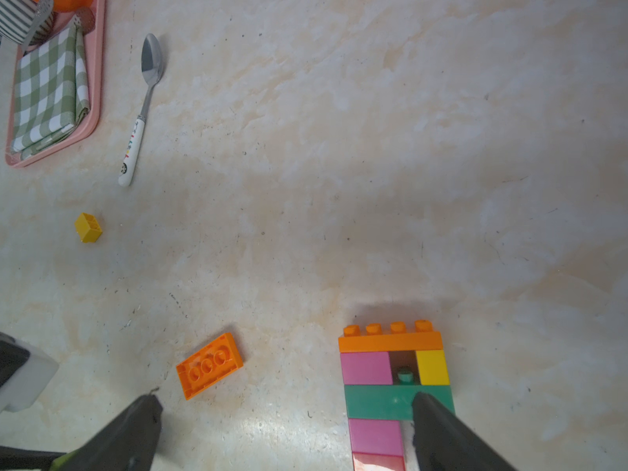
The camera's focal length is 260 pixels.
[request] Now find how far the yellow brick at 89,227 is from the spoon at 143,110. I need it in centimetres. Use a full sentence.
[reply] In the real scene, the spoon at 143,110 and the yellow brick at 89,227 are separated by 15.2 cm, point to point.
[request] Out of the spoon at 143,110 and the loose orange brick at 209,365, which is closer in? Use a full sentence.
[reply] Measured from the camera, the closer of the spoon at 143,110 and the loose orange brick at 209,365 is the loose orange brick.
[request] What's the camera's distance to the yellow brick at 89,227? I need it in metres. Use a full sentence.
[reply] The distance from the camera to the yellow brick at 89,227 is 0.327 m.
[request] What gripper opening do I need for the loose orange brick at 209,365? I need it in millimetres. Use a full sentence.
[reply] The physical width of the loose orange brick at 209,365 comes out to 31 mm.
